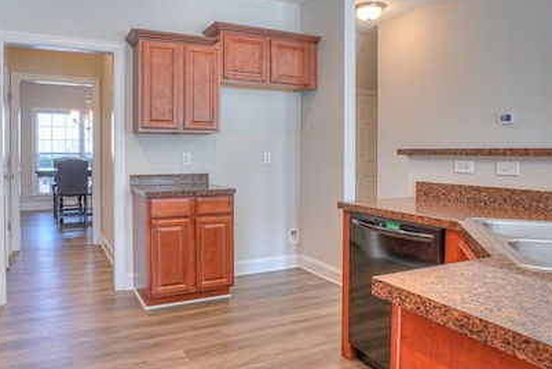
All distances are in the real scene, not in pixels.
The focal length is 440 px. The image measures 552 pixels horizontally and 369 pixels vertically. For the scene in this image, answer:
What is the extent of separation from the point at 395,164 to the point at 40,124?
23.8 feet

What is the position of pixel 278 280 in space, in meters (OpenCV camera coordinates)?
(0.02, 0.87, 4.09)

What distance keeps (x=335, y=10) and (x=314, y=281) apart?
96.6 inches

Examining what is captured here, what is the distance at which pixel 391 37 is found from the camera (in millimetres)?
4881

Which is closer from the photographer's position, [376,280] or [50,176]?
[376,280]

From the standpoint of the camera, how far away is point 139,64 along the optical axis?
338 centimetres

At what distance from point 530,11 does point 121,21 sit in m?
3.37

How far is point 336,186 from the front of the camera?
3.98m

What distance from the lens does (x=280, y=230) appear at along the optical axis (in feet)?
14.7

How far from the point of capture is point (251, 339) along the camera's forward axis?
2.82m

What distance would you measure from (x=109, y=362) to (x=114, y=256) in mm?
1460

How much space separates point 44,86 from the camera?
862 cm

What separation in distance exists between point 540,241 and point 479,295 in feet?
2.32

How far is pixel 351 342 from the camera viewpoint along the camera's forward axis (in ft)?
8.23

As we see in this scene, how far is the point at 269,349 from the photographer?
106 inches

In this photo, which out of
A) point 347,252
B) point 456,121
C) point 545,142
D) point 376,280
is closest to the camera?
point 376,280

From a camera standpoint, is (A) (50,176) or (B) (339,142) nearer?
(B) (339,142)

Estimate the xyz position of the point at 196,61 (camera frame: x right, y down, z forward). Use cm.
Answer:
(-66, -102, 358)

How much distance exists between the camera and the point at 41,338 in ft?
9.06

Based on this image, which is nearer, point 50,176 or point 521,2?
point 521,2

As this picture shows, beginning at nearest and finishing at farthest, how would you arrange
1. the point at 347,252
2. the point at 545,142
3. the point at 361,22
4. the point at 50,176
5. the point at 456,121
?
the point at 347,252
the point at 545,142
the point at 456,121
the point at 361,22
the point at 50,176

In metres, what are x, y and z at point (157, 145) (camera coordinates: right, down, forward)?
(-1.04, -0.35, 3.81)

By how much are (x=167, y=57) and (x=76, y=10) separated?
842mm
